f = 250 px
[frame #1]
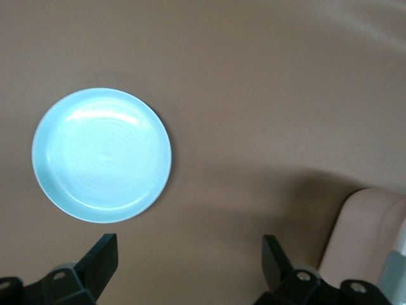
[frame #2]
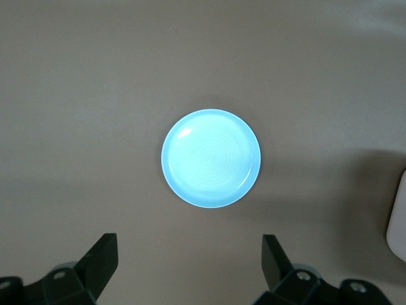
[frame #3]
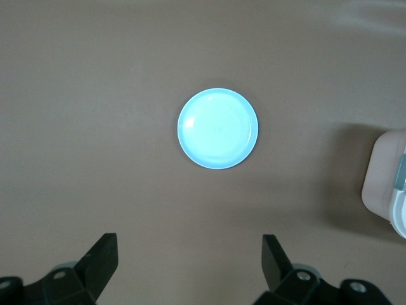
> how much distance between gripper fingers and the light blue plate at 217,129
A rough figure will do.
roughly 43 centimetres
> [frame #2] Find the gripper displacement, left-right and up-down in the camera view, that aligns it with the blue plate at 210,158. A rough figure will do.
2 centimetres to the right and 3 centimetres up, roughly.
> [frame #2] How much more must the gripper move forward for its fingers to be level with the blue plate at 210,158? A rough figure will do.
31 centimetres from the fingertips.
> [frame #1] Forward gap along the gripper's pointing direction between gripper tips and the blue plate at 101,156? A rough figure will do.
Estimated 19 centimetres.
